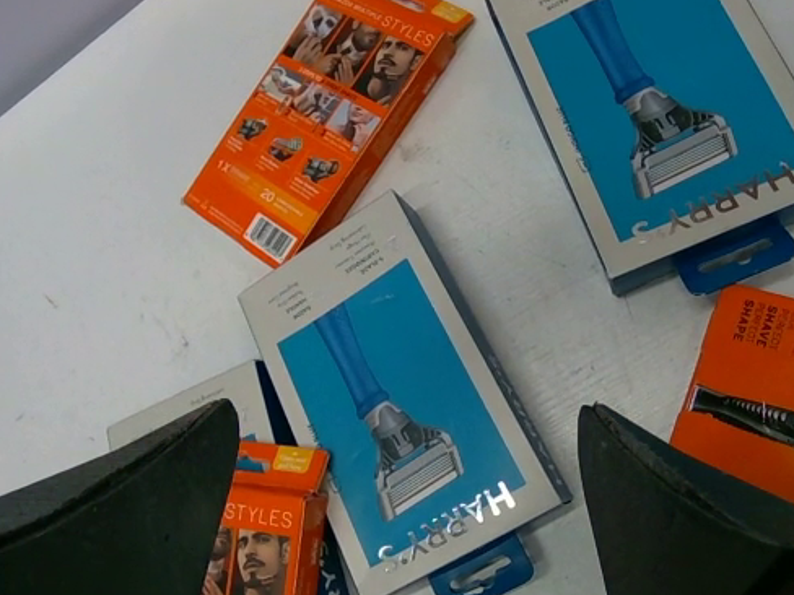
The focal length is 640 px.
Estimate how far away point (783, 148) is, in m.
0.287
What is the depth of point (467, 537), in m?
0.300
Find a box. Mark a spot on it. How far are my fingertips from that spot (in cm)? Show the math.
Where the fingertips would meet: at (409, 414), depth ≈ 14.9 cm
Box: at (685, 137), depth ≈ 30.4 cm
Ahead = object depth − fingertip depth = 30.4 − 14.9 = 15.5 cm
Right of the fingertips ≈ 12.7 cm
Down from the fingertips ≈ -11.4 cm
Straight-line distance = √(ahead² + right² + down²) = √(15.5² + 12.7² + (-11.4)²) = 23.1 cm
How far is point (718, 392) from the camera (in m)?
0.284
